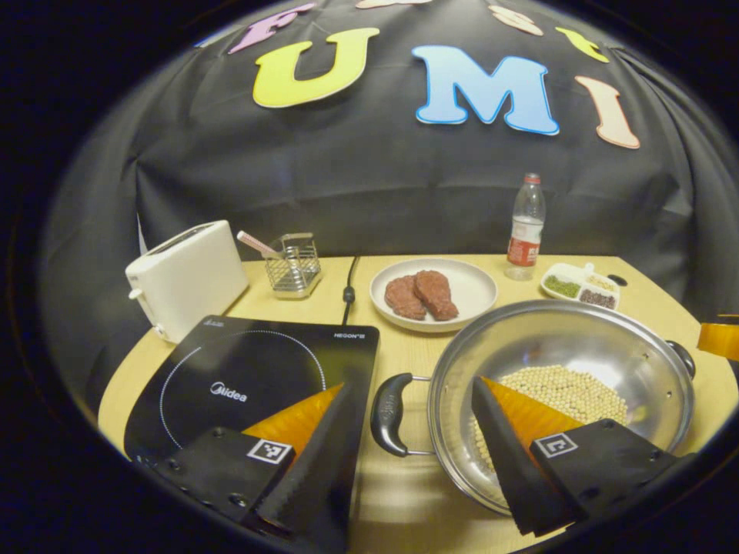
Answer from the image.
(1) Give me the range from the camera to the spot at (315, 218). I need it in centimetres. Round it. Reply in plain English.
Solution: I'd estimate 58 cm.
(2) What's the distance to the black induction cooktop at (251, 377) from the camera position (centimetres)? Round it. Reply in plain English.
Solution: Roughly 22 cm from the viewpoint.
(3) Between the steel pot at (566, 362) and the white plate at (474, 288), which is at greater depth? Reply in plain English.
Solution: The white plate is further away.
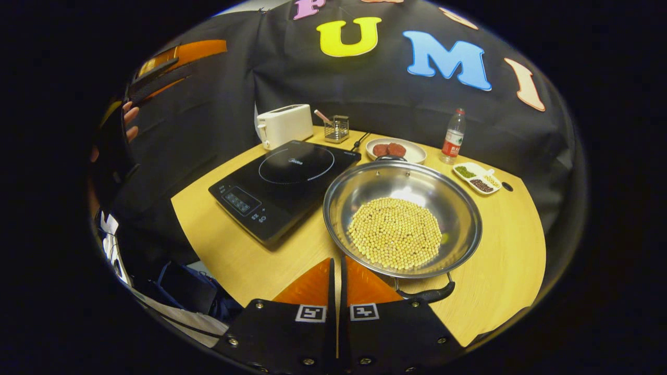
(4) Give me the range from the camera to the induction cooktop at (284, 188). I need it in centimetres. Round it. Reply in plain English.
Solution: I'd estimate 33 cm.
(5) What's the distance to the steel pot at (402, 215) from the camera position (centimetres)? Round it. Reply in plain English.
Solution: Roughly 31 cm from the viewpoint.
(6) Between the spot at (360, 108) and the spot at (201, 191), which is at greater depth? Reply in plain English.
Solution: The spot at (360, 108) is further away.
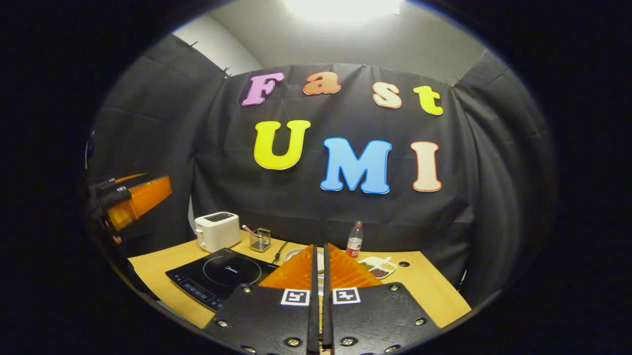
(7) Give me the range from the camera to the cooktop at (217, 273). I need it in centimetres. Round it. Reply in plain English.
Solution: I'd estimate 34 cm.
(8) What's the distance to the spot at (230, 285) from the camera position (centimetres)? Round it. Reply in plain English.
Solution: Roughly 31 cm from the viewpoint.
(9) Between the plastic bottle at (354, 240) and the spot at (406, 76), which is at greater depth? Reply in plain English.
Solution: The spot at (406, 76) is further away.
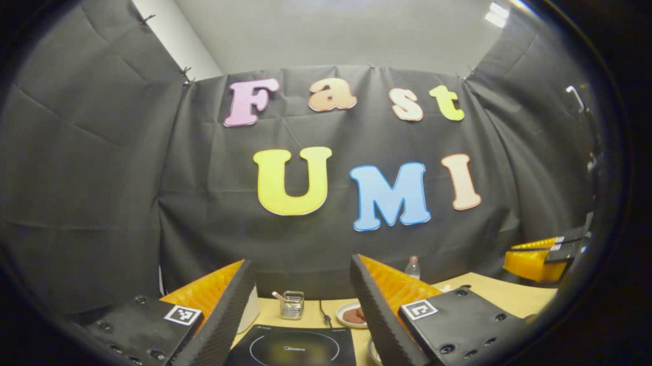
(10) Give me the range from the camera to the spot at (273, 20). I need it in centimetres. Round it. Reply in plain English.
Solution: I'd estimate 154 cm.
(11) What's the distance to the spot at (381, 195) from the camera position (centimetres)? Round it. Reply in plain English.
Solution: Roughly 90 cm from the viewpoint.
